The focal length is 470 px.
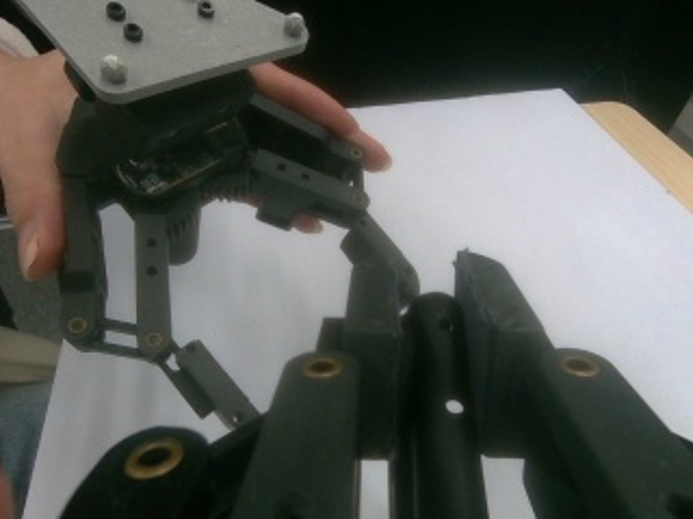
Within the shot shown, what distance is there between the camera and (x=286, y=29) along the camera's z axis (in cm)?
13.7

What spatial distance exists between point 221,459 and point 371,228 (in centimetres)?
13.7

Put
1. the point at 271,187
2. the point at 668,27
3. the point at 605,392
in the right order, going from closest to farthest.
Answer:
1. the point at 605,392
2. the point at 271,187
3. the point at 668,27

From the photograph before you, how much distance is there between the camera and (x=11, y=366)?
1.292 feet

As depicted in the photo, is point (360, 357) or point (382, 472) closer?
point (360, 357)

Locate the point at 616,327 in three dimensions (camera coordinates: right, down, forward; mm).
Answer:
(186, 47, 309)

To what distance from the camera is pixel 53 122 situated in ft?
0.570

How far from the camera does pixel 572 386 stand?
2.42 inches

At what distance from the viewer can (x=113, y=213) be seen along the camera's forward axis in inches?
15.37

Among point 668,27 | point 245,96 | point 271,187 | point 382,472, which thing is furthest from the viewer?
point 668,27

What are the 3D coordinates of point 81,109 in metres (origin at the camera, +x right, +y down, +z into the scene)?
(-0.089, -0.051, 0.166)

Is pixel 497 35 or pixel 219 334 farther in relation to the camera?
pixel 497 35

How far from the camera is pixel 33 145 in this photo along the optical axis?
0.546 ft

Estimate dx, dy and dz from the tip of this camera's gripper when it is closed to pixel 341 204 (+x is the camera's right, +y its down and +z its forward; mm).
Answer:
(-20, -29, 80)

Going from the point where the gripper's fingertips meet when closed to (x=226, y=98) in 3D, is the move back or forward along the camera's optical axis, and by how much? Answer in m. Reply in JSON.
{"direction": "forward", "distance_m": 0.039}

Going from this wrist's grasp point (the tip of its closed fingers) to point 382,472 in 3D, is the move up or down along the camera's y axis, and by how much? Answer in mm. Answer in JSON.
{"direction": "down", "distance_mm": 106}

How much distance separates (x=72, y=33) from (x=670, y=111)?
1.540 metres

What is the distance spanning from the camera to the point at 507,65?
1280 millimetres

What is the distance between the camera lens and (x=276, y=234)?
0.373m

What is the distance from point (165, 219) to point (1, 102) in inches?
3.11

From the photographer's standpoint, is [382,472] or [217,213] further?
[217,213]

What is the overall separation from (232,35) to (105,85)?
0.036 metres

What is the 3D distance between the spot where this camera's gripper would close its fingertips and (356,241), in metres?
0.088

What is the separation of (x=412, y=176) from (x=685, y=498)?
0.391 meters

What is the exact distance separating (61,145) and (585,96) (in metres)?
1.628

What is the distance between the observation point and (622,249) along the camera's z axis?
0.360 metres

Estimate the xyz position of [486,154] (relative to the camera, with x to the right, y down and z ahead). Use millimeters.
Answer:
(135, -101, 445)
